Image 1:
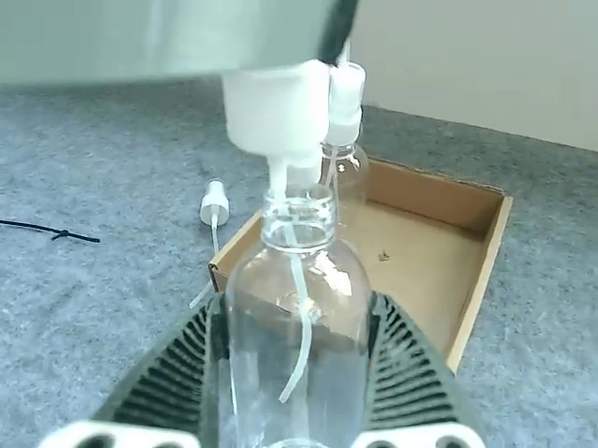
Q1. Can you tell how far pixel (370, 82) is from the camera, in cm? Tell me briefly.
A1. Estimated at 47.7 cm.

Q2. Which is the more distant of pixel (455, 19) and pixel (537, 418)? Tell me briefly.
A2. Pixel (455, 19) is further.

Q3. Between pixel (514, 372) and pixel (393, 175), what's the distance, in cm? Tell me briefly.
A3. Best guess: 16.3 cm.

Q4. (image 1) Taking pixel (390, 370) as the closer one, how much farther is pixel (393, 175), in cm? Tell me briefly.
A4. Roughly 24.0 cm.

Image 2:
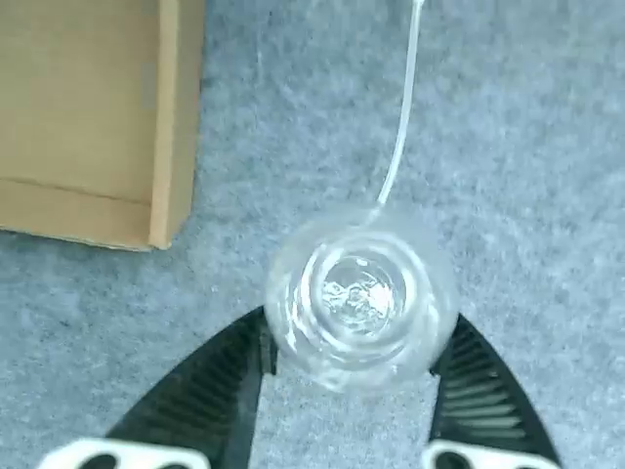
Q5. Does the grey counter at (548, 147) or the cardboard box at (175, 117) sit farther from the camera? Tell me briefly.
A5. The grey counter, I'd say.

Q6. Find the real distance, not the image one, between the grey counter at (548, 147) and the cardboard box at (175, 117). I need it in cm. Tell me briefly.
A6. Best guess: 14.8 cm.

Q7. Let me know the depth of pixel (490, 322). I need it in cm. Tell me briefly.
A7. It's about 21.4 cm away.

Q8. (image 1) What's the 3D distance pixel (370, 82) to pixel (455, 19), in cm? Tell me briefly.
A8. That's roughly 10.9 cm.

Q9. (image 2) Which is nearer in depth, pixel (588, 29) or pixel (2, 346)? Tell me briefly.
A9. I'd say pixel (588, 29).

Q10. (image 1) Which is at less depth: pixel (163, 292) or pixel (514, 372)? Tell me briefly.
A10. Pixel (514, 372) is nearer the lens.

